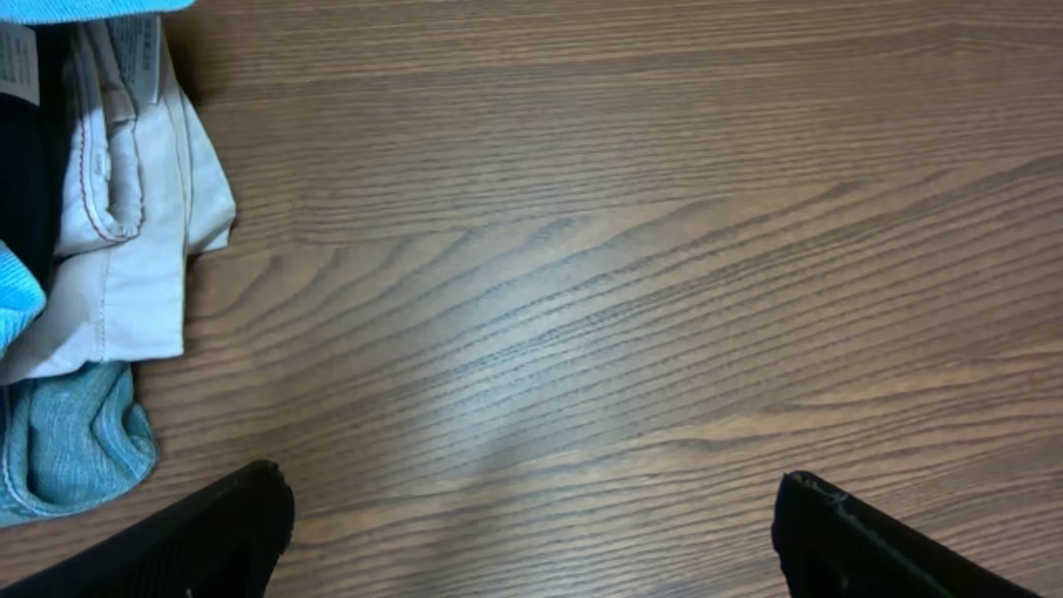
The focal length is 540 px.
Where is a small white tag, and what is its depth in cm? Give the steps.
Location: (135, 30)
Edge pixels: (117, 58), (160, 58)
Span in pixels = 160 − 117 = 43 px
True span ≈ 1.7 cm
Depth = focal length × true span / span in pixels = 540 × 1.7 / 43 = 21.3 cm
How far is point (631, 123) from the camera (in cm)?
30.7
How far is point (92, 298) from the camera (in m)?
0.20
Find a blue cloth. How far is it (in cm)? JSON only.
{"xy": [75, 431], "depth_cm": 19.8}
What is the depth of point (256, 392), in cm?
24.4
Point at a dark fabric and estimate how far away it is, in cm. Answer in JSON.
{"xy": [35, 125], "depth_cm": 18.4}
